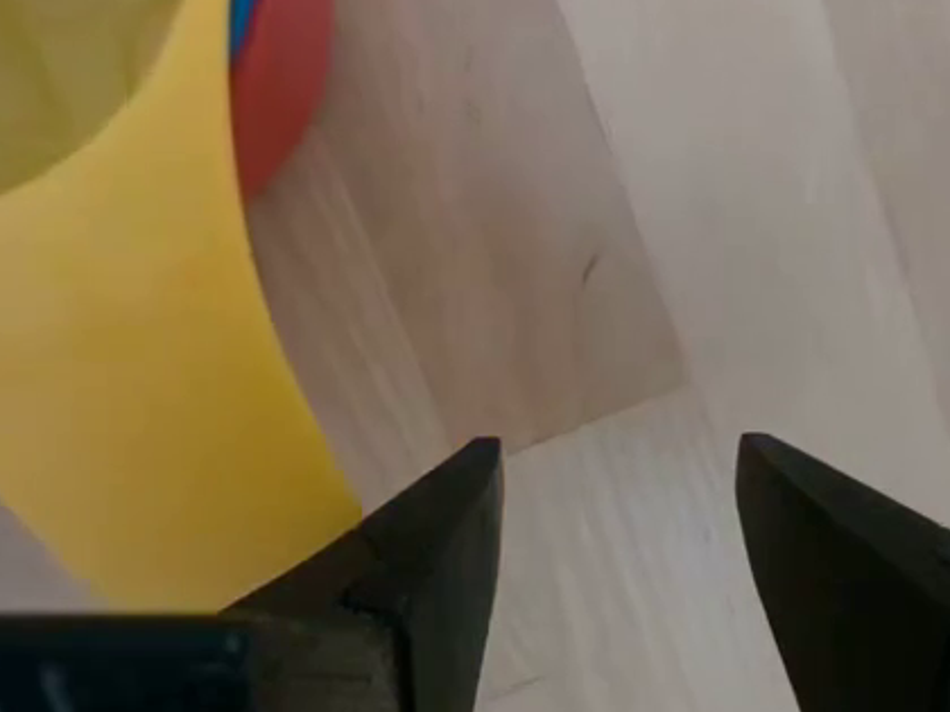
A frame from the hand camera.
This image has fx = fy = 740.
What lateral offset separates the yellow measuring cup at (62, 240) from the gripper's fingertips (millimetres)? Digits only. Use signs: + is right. -55
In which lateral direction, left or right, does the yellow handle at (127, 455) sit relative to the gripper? left
